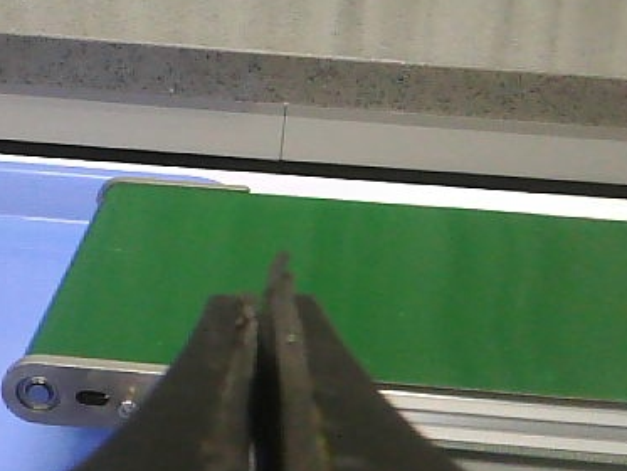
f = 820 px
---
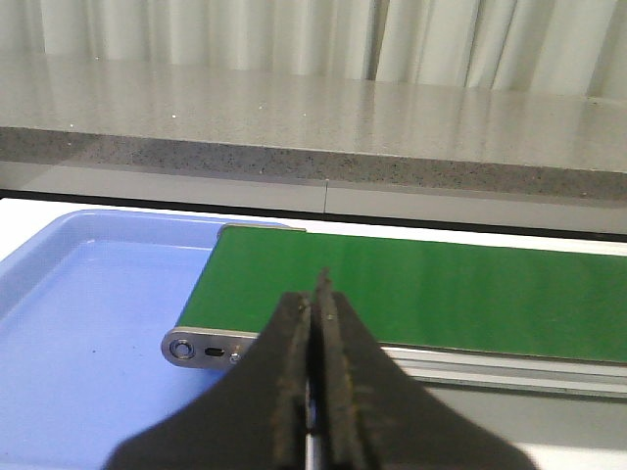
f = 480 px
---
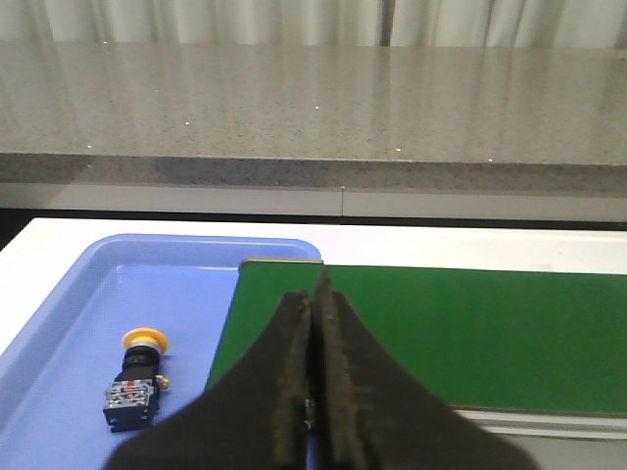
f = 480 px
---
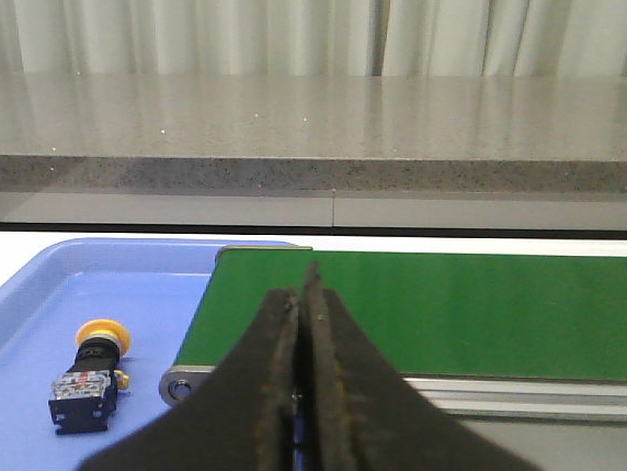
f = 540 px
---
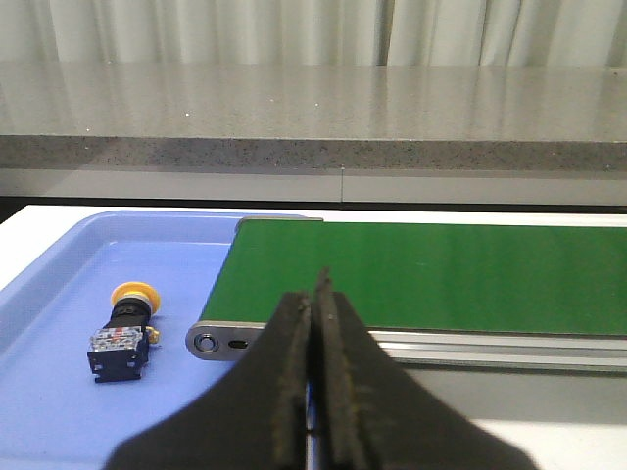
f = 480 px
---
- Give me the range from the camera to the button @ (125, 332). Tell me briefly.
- Estimated at 34.8 centimeters.
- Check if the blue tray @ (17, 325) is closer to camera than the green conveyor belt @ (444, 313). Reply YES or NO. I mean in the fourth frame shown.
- NO
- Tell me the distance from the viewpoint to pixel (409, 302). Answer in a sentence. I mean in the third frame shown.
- It's roughly 40.5 centimeters from the lens.
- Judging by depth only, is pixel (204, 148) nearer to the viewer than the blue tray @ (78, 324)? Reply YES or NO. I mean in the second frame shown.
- NO
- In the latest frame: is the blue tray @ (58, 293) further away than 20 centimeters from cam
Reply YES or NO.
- YES
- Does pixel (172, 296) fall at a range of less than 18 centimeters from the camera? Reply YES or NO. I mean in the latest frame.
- NO
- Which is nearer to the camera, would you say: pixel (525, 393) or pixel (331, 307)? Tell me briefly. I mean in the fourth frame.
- Closer: pixel (331, 307)
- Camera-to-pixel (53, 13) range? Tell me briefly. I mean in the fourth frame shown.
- 108.4 centimeters or so.
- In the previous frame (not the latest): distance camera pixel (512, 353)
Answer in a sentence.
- It's roughly 32.4 centimeters from the lens.
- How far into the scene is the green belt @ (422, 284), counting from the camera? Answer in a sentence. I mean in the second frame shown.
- The depth is 36.8 centimeters.
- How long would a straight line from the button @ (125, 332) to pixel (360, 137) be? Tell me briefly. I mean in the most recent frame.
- Just about 35.4 centimeters.
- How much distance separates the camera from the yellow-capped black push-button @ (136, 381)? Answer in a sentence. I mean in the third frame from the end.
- I'd estimate 37.5 centimeters.
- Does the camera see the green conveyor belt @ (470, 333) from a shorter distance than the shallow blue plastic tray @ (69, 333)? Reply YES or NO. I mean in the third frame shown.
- YES
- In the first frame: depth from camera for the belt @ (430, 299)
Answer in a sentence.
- It's 36.4 centimeters away.
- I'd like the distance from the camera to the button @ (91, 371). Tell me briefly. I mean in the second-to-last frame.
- 35.8 centimeters.
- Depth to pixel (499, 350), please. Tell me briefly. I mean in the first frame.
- Approximately 33.7 centimeters.
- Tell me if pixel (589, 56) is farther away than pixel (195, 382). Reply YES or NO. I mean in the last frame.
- YES
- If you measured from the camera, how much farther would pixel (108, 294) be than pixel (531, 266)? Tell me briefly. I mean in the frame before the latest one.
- by 7.6 centimeters
